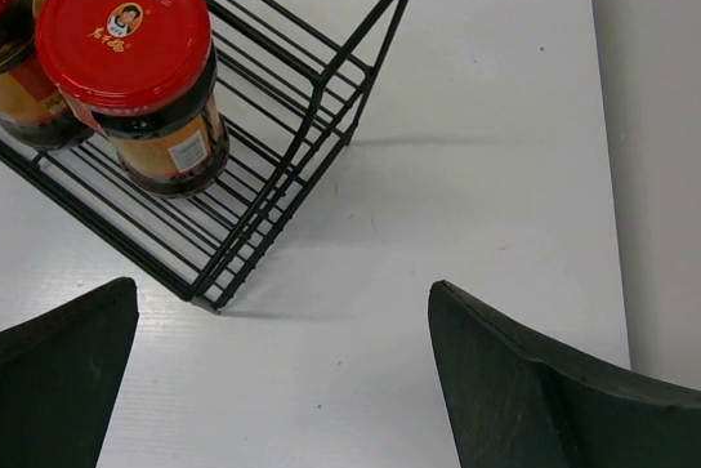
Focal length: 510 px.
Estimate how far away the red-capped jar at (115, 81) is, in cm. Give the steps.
Physical span: about 6.0 cm
Edges: (62, 91), (215, 65)
Span in the image = sqrt((215 - 62)^2 + (91 - 65)^2) = 155 px
Distance = focal length * physical span / span in the image = 510 * 6.0 / 155 = 19.7 cm
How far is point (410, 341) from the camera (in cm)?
44.5
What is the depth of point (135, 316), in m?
0.149
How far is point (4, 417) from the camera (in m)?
0.085
